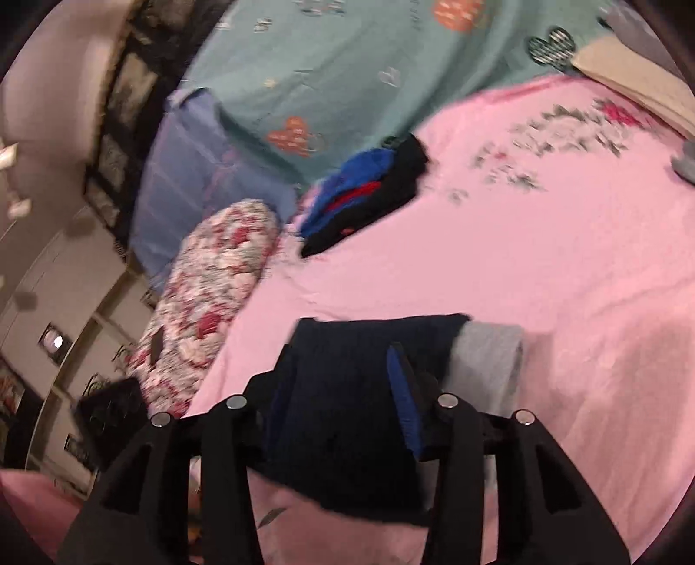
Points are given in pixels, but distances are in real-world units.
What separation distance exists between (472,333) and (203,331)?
2.059 ft

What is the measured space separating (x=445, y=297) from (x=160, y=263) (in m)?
1.706

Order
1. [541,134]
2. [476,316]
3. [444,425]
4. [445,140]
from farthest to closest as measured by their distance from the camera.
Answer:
[445,140] → [541,134] → [476,316] → [444,425]

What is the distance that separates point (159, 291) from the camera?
4.673 ft

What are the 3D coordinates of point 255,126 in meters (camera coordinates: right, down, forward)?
(-0.268, -0.472, 0.672)

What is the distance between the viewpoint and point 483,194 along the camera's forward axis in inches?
12.26

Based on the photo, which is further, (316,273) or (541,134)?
(316,273)

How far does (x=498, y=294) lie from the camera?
20.9cm

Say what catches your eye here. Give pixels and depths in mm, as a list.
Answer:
- dark pants [348, 391]: 181 mm
- floral pillow [213, 300]: 636 mm

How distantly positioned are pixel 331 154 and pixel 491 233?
590 mm

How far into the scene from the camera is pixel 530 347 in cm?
15.6

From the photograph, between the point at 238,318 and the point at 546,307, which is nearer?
the point at 546,307

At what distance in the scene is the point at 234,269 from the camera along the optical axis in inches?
27.34

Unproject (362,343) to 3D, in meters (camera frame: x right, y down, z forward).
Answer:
(0.014, 0.046, 0.201)

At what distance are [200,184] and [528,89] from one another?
1100 millimetres

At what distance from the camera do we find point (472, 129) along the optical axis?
1.368 ft

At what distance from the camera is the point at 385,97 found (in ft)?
1.734

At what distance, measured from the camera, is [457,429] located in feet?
0.204
